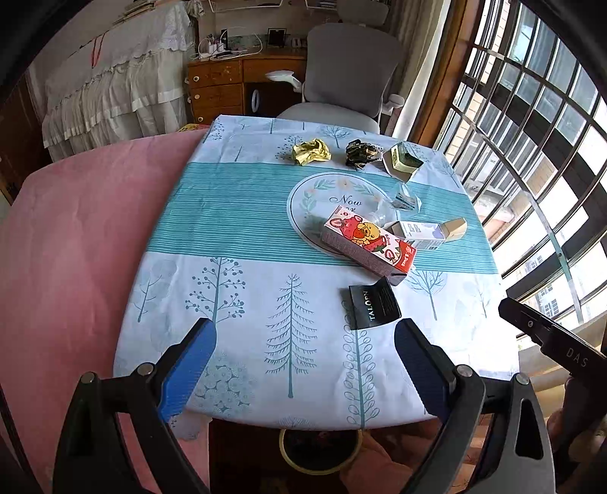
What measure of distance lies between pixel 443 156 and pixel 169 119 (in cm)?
146.7

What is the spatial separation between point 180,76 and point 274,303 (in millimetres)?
1509

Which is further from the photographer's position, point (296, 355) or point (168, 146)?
point (168, 146)

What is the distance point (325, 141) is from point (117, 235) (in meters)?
0.596

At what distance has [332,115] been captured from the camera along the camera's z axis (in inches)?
38.73

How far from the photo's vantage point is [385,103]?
948 millimetres

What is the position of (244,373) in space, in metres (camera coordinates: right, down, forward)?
(-0.068, 0.137, 0.245)

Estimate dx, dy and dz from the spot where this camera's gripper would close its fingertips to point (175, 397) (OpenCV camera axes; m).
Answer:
(-0.046, 0.016, -0.066)

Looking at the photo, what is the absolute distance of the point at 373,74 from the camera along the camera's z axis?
2.740 ft

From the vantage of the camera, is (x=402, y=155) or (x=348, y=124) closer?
(x=402, y=155)

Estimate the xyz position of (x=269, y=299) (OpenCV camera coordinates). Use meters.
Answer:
(-0.043, 0.054, 0.297)

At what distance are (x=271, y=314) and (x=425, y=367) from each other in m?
0.231

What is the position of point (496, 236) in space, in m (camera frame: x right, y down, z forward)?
(1.766, -0.193, 1.576)

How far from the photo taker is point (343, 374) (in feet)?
0.833

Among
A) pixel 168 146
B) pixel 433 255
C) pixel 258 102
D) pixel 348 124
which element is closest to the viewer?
pixel 433 255

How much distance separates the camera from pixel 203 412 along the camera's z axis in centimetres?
21.4

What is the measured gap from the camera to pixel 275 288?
30.7 centimetres

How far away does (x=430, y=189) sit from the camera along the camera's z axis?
1.501 feet

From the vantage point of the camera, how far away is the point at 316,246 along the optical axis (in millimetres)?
348

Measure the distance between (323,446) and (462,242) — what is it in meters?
0.768

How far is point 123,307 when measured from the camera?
39.3 cm

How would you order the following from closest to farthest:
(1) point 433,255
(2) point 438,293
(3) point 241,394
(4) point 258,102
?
(3) point 241,394, (2) point 438,293, (1) point 433,255, (4) point 258,102

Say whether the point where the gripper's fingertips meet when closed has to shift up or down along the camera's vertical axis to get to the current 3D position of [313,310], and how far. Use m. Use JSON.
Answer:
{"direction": "down", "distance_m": 0.033}

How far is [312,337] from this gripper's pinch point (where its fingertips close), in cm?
16.0

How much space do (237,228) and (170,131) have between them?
4.367 feet

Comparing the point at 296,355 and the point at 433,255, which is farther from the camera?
the point at 433,255

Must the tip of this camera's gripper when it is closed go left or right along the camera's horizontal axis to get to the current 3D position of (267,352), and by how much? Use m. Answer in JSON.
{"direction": "left", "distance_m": 0.042}
